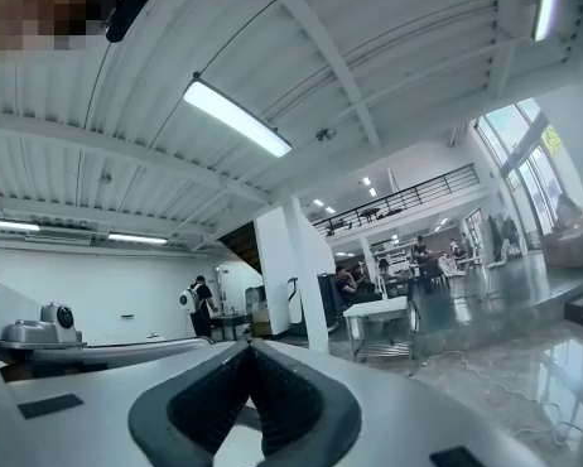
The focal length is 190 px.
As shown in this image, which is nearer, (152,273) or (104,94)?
(104,94)

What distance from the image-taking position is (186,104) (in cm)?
135.2

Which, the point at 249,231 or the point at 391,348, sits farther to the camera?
the point at 249,231

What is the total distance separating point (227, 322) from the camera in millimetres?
2858

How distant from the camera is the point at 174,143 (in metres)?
1.702

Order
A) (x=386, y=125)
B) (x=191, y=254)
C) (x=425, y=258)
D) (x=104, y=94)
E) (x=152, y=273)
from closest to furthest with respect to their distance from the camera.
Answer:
1. (x=104, y=94)
2. (x=386, y=125)
3. (x=152, y=273)
4. (x=191, y=254)
5. (x=425, y=258)

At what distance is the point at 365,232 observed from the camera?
7136 mm

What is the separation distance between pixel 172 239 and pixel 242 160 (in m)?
2.587

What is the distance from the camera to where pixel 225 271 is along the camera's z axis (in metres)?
4.546

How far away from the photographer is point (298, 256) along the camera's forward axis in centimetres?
285.0

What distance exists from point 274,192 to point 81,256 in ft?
13.915

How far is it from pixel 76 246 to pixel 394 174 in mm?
9594

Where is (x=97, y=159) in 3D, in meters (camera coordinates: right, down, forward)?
(-2.077, -0.890, 1.383)

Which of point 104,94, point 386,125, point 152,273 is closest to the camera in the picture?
point 104,94

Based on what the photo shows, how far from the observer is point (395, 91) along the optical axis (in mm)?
1778

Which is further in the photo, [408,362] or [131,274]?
[131,274]

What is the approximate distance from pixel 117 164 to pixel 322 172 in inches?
107.55

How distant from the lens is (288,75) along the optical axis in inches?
55.81

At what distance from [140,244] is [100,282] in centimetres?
125.9

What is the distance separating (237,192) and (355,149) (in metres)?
1.777

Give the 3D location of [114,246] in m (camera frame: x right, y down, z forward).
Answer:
(-3.821, 0.239, 3.048)

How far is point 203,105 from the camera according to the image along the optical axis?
1.160 metres

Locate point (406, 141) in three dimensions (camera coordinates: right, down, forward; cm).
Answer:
(154.7, -118.8, 232.0)
